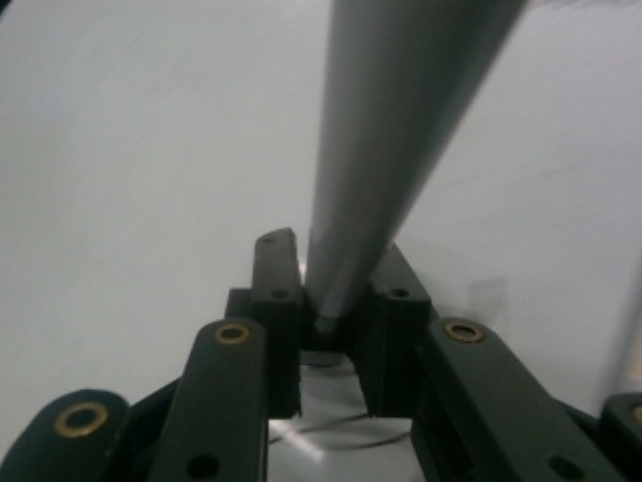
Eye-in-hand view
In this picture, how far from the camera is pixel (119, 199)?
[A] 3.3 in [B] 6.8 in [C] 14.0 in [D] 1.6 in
[B] 6.8 in
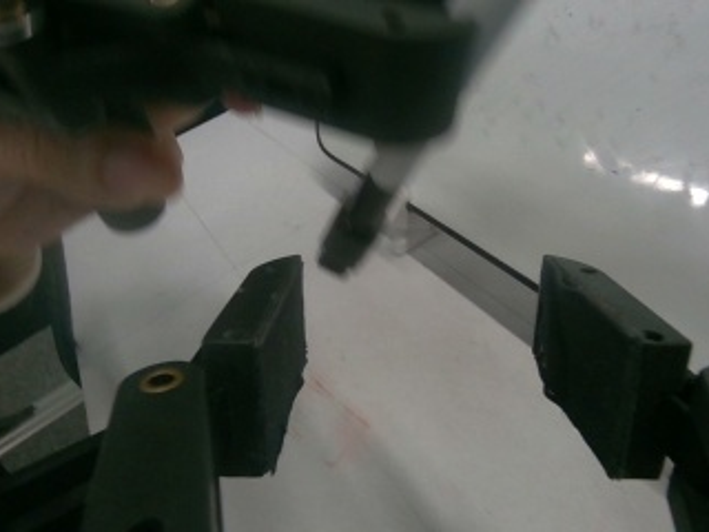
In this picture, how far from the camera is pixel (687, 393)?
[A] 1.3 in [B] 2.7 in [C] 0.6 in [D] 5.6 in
[B] 2.7 in
